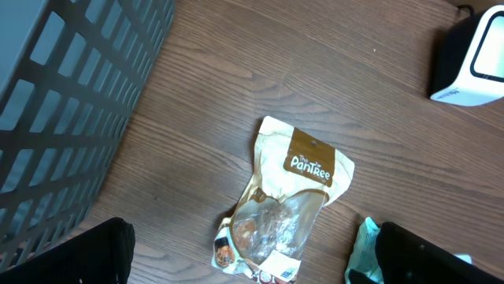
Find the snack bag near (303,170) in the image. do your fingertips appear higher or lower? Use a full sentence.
The fingertips are lower in the image.
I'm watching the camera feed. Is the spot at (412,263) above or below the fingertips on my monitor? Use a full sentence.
The spot at (412,263) appears below the fingertips in the image.
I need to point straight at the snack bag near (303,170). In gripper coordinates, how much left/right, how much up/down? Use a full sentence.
The in-plane displacement from the gripper axis to the snack bag near (303,170) amounts to 6.6 cm right and 10.6 cm down.
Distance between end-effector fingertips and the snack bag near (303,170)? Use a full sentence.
The snack bag near (303,170) sits 24.5 cm from the gripper's fingertips.
